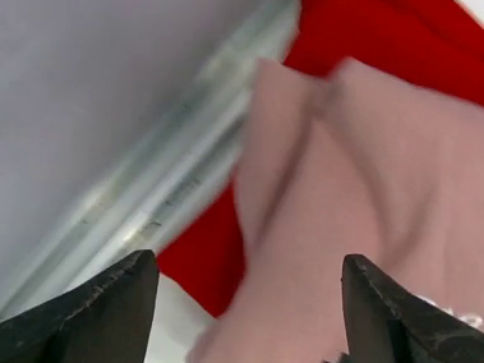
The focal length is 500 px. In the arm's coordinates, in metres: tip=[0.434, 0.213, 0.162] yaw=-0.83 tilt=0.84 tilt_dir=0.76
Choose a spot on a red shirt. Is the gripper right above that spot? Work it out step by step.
Red shirt: pixel (428, 36)
Where the gripper would land: (262, 231)
Error right in the picture ≈ 0.087 m
Error up in the picture ≈ 0.102 m
Picture right, in the arm's axes = (cos(yaw), sin(yaw)) = (cos(-0.83), sin(-0.83)) = (0.675, -0.738)
Picture up, in the arm's axes = (-sin(yaw), cos(yaw)) = (0.738, 0.675)
Move = error right × picture right + error up × picture up = 0.087 × (0.675, -0.738) + 0.102 × (0.738, 0.675) = (0.134, 0.005) m
Target = tip + move = (0.434, 0.213) + (0.134, 0.005) = (0.568, 0.218) m
Distance to move = √(0.134² + 0.005²) = 0.134 m
Lined up (within 0.02 m)? 0.134 ≥ 0.02, so no
